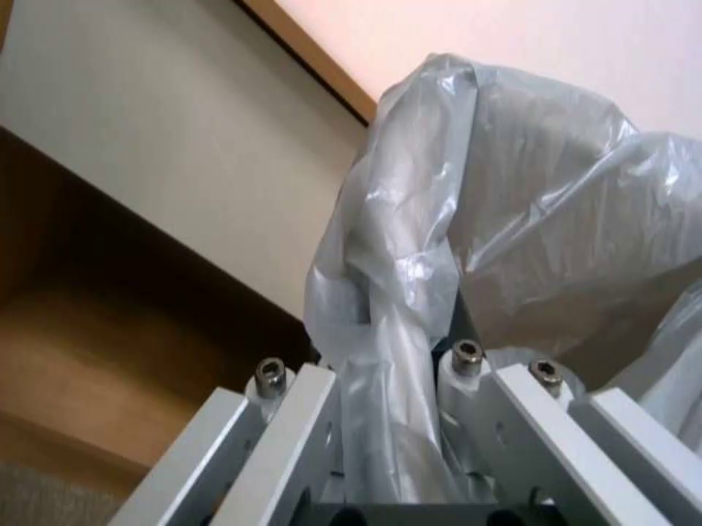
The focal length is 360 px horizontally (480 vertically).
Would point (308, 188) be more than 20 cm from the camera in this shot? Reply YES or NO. YES
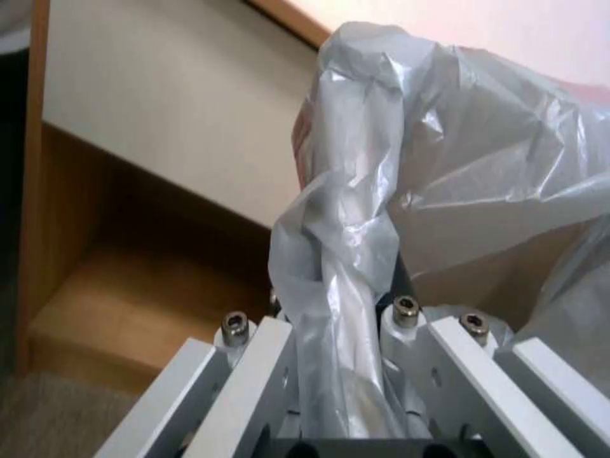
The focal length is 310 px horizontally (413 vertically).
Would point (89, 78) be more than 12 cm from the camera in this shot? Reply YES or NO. YES
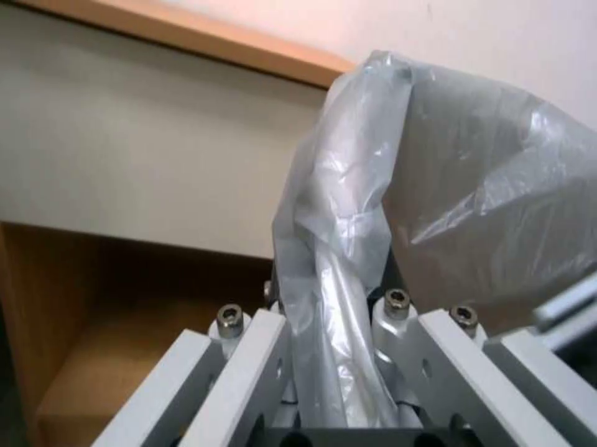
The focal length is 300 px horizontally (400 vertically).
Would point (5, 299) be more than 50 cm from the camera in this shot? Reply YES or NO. NO
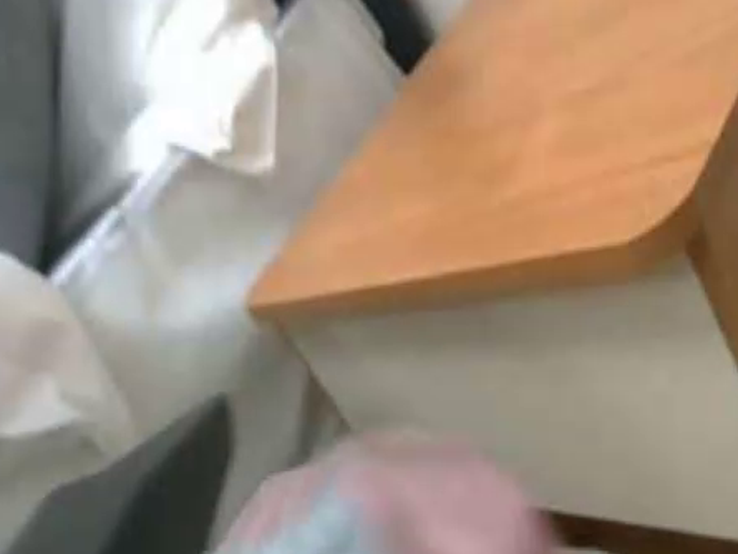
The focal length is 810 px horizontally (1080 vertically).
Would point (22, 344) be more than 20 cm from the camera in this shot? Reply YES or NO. YES
